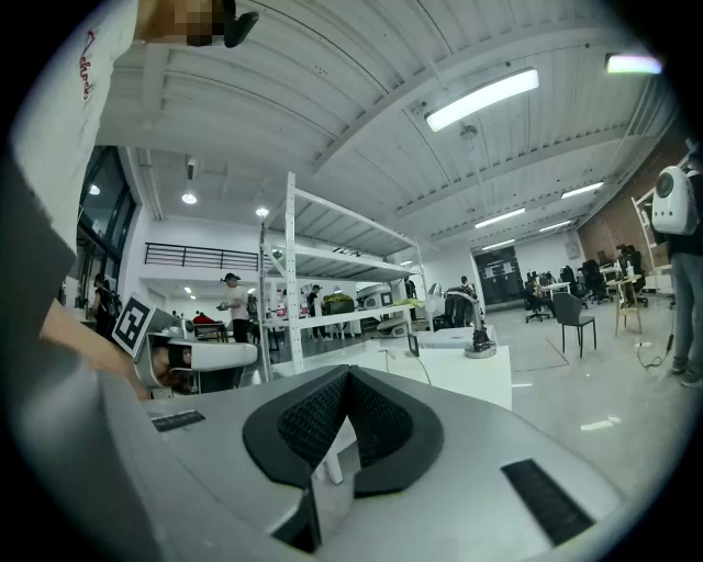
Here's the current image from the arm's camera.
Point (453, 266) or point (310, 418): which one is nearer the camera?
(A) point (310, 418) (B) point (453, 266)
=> (A) point (310, 418)
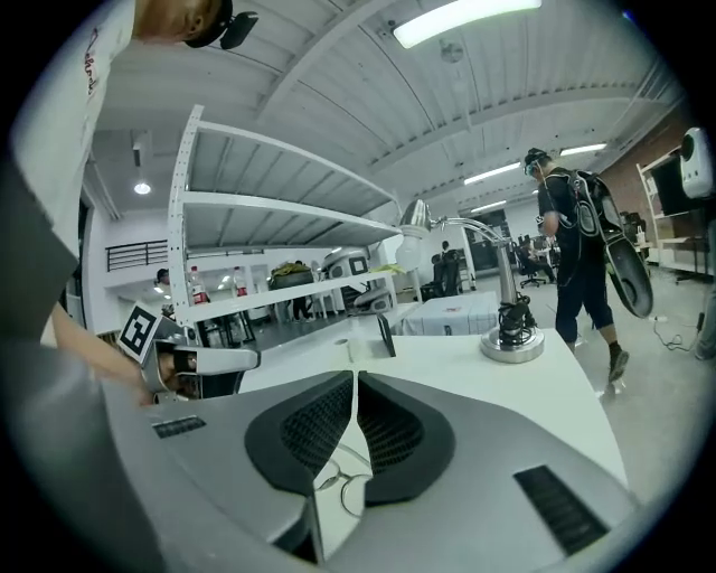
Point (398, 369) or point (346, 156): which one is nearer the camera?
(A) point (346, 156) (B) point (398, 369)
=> (B) point (398, 369)
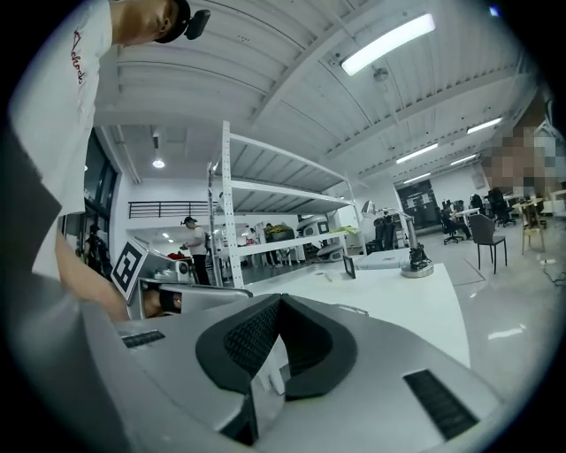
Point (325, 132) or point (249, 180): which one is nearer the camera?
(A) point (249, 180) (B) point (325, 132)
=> (A) point (249, 180)
